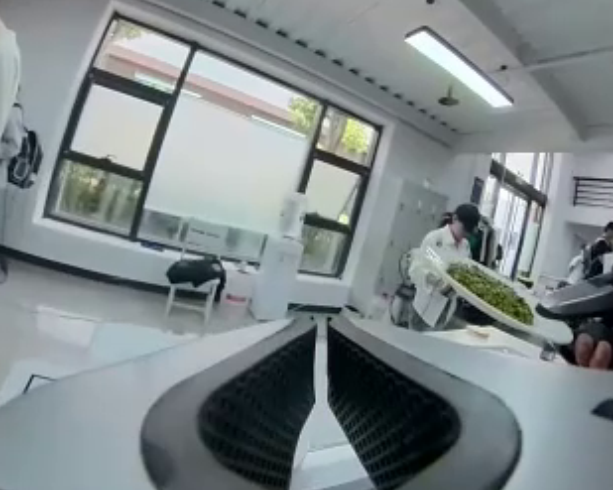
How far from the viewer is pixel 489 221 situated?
440.8cm

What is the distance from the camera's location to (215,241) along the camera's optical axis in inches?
114.85

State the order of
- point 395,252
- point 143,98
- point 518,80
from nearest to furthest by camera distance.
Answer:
1. point 518,80
2. point 143,98
3. point 395,252

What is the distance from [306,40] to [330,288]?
294.4 centimetres

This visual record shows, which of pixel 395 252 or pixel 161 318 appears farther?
pixel 395 252

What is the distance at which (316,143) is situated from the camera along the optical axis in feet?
11.85

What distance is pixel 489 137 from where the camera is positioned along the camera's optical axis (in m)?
3.58

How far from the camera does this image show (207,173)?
317.9 centimetres

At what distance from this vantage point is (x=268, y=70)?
118.55 inches

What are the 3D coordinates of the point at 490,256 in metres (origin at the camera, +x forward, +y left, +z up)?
(4.449, -2.964, -0.295)

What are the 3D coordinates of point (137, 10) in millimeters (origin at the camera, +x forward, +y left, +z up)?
(2186, 1739, 2213)

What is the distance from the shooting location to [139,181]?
288.3 cm

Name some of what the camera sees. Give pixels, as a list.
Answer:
- pea plate (494, 298)

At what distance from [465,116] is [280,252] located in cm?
295.7

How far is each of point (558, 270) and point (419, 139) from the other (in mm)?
4988

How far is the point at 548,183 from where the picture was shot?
513.1cm

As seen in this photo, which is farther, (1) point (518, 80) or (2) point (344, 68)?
(2) point (344, 68)

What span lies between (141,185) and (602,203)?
8140 mm
